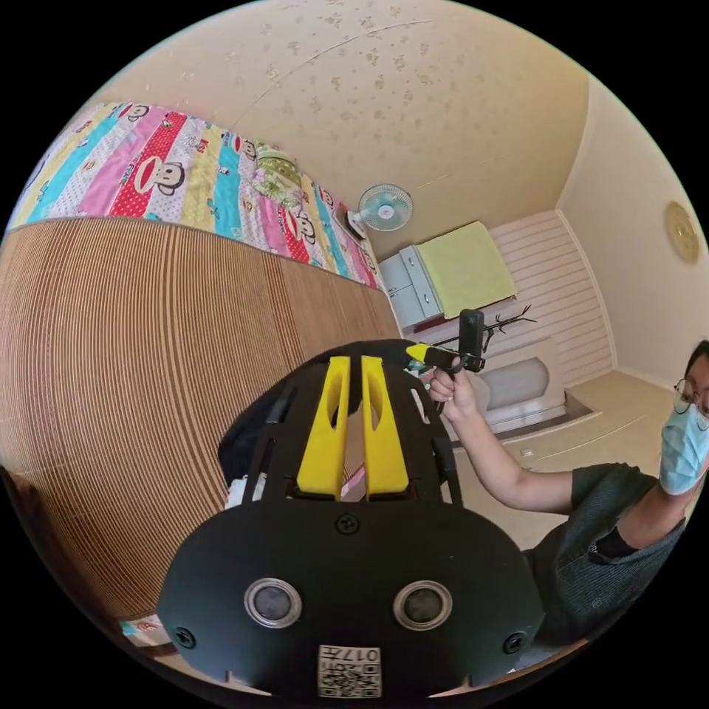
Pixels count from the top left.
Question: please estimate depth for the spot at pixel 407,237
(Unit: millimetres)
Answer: 2110 millimetres.

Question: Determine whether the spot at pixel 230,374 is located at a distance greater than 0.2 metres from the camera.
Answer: Yes.

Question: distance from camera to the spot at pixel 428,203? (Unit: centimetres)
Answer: 156.0 centimetres.

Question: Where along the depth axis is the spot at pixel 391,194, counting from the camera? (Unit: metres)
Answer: 1.059 metres.

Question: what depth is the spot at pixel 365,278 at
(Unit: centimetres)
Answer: 120.4 centimetres.

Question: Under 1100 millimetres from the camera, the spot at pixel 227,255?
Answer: Yes.

